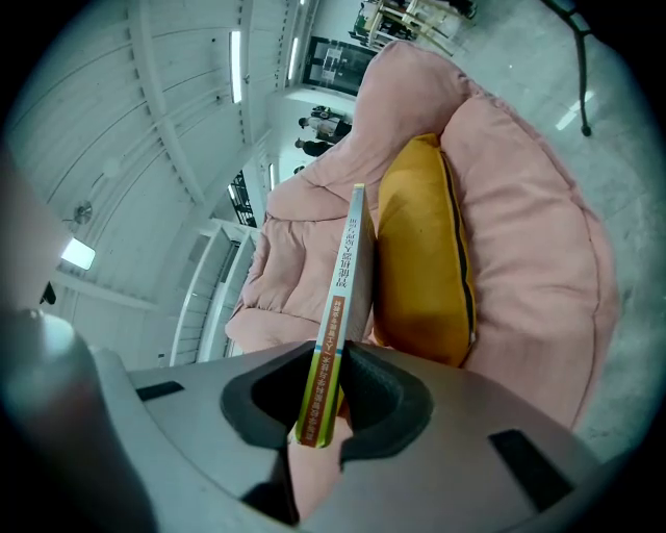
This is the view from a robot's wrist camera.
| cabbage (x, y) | No cabbage visible |
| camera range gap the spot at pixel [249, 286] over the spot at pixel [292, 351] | 0.452 meters |
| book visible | True |
